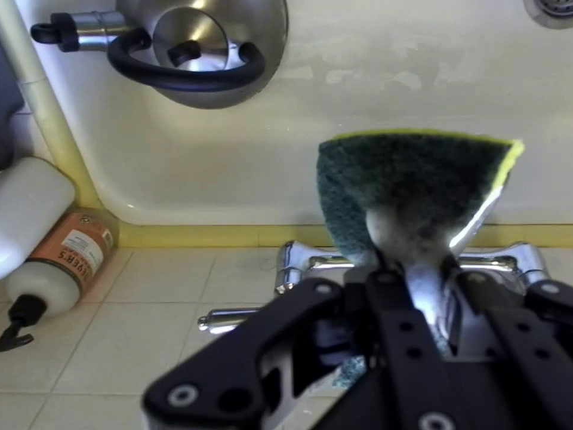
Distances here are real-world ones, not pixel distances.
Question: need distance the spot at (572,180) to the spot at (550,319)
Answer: roughly 50.8 cm

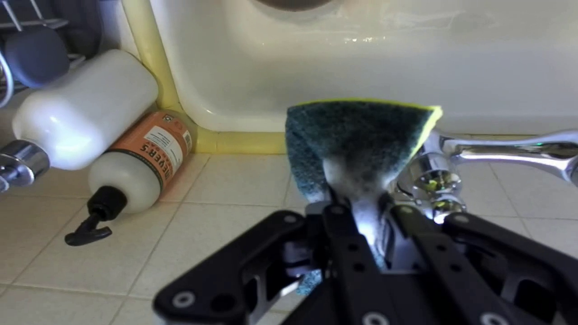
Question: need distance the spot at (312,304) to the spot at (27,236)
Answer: roughly 35.4 cm

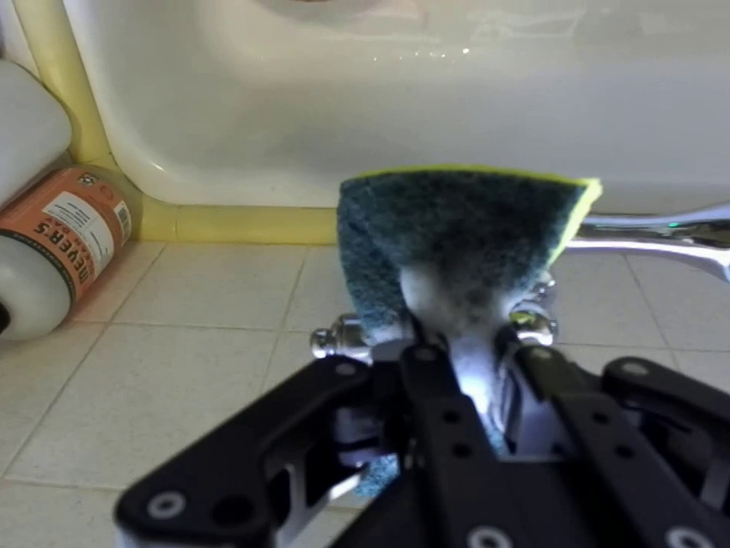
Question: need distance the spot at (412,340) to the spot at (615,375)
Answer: roughly 4.9 cm

